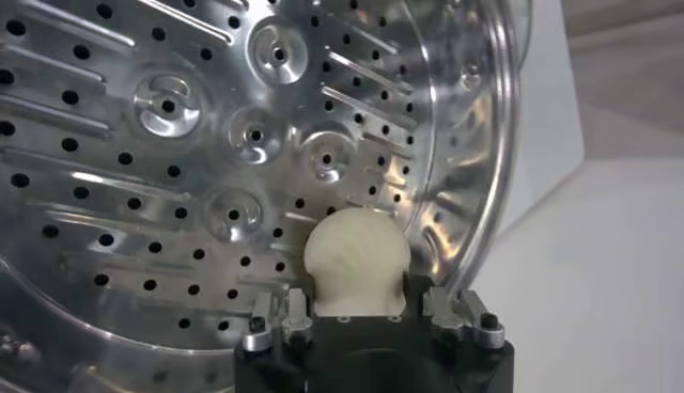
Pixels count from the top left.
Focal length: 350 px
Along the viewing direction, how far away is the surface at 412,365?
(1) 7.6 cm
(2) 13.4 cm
(2)

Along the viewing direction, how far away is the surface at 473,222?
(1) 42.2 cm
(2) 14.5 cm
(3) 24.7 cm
(3)

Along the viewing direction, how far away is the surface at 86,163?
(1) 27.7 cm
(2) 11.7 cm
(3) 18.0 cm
(3)

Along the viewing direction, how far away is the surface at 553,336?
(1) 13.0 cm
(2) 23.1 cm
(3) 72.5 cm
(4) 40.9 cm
(4)

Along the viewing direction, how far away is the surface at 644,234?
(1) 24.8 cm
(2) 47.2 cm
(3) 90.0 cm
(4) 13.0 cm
(2)

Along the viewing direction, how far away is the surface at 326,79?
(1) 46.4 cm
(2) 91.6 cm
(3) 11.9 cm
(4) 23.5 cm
(4)

